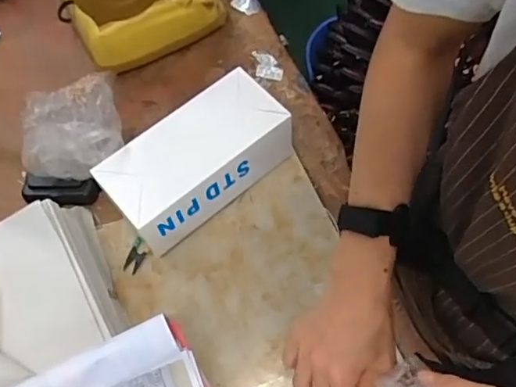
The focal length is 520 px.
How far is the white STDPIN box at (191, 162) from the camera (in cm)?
68.6
